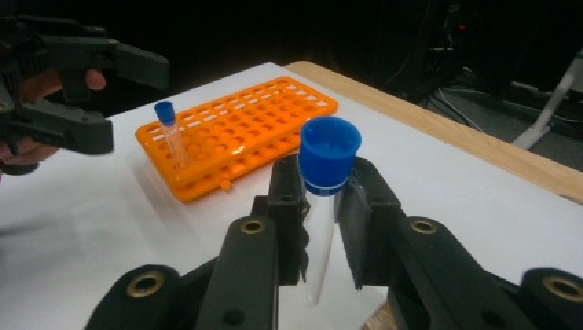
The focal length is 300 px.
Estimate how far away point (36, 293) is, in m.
0.261
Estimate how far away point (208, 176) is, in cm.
33.8
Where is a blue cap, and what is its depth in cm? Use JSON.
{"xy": [327, 161], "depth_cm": 7.0}
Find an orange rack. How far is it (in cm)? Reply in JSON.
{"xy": [253, 131], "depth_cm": 36.3}
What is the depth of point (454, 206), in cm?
32.5
